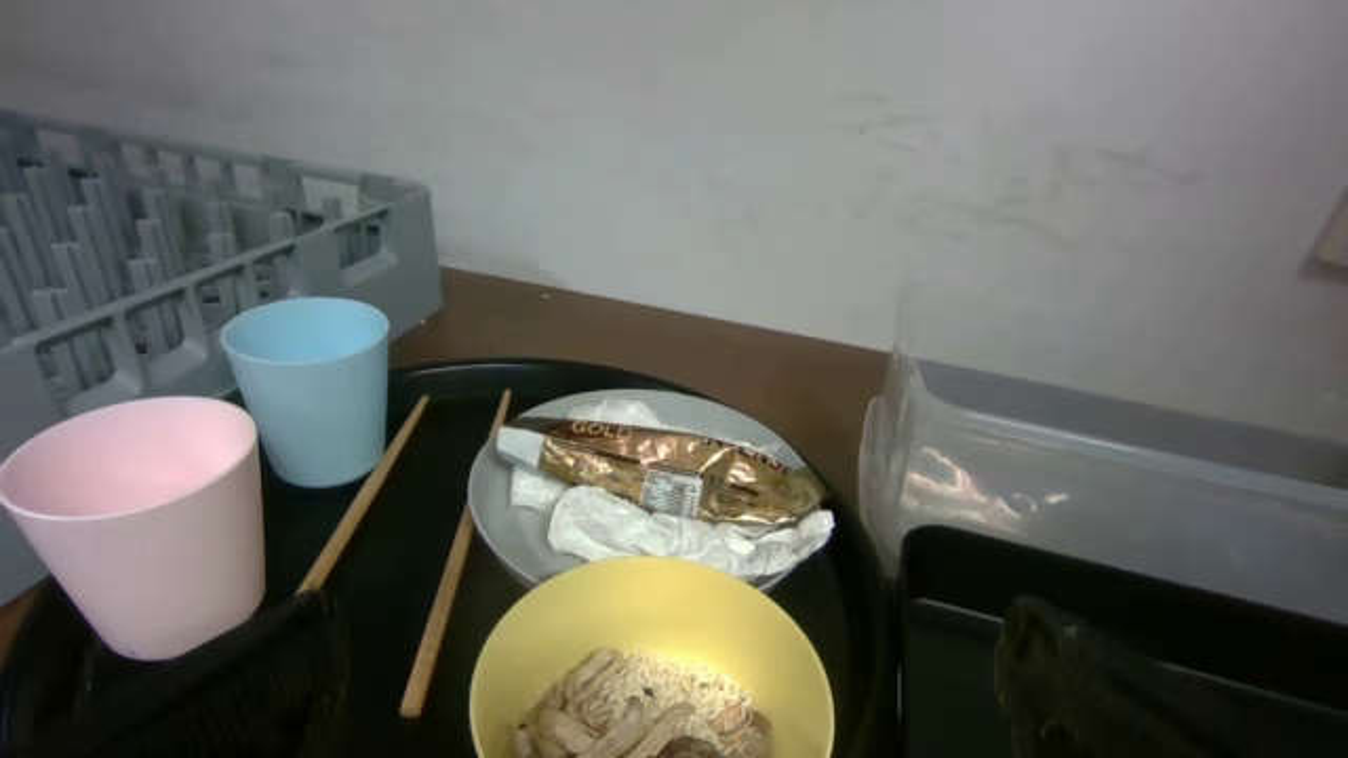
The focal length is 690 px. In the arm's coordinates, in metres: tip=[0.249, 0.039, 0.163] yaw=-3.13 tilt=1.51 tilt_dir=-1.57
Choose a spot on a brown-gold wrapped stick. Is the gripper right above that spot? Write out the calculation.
Brown-gold wrapped stick: at (664, 474)
Going straight down, the gripper lands: below the picture
Error right in the picture ~ 0.011 m
Error up in the picture ~ 0.223 m
Picture right, in the arm's axes = (cos(yaw), sin(yaw)) = (cos(-3.13), sin(-3.13)) = (-1.000, -0.012)
Picture up, in the arm's axes = (-sin(yaw), cos(yaw)) = (0.012, -1.000)
Move = error right * picture right + error up * picture up = 0.011 * (-1.000, -0.012) + 0.223 * (0.012, -1.000) = (-0.008, -0.223) m
New position = tip + move = (0.249, 0.039) + (-0.008, -0.223) = (0.241, -0.184) m
Distance to move = sqrt((-0.008)**2 + (-0.223)**2) = 0.223 m
Lined up (within 0.02 m)? 0.223 >= 0.02, so no
